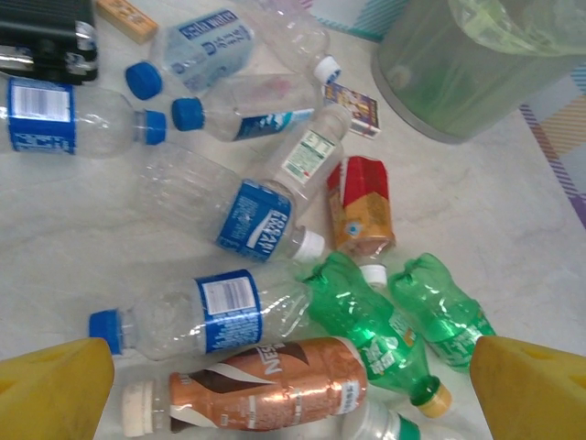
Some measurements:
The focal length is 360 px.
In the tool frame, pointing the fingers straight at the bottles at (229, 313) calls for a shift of 4.1 cm left and 9.3 cm down.
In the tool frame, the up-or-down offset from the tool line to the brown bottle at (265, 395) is 13.3 cm down.
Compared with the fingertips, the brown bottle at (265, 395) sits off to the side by 1.5 cm left.
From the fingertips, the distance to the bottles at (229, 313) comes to 16.3 cm.
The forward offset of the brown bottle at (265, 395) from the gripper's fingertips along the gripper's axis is 9.3 cm.
